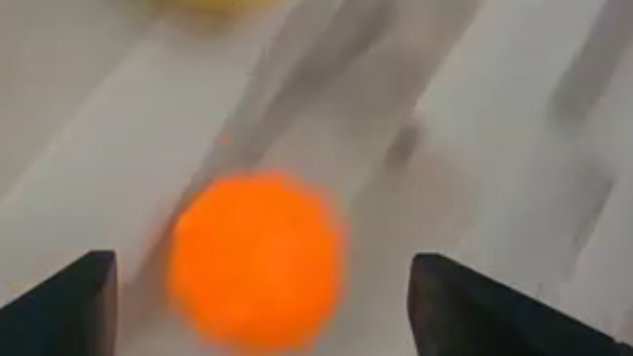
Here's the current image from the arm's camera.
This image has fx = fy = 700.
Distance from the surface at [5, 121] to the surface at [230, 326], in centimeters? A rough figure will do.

9 cm

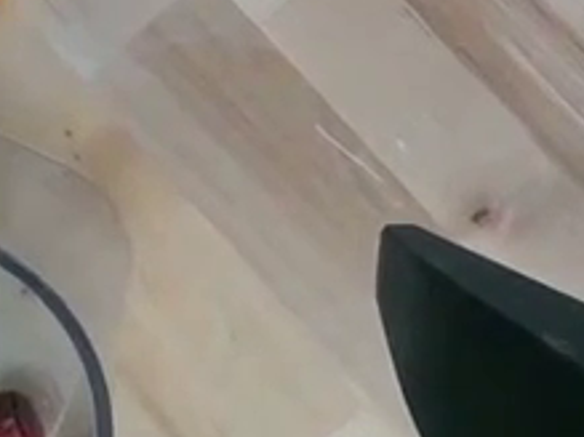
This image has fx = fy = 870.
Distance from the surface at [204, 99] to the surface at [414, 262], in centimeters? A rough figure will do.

14 cm

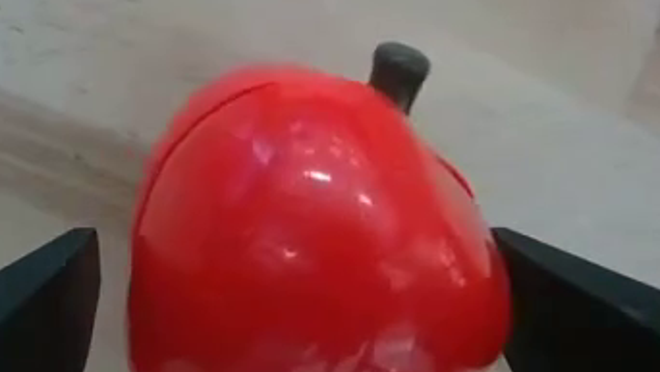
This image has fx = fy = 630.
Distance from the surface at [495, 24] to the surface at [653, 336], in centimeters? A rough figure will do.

8 cm

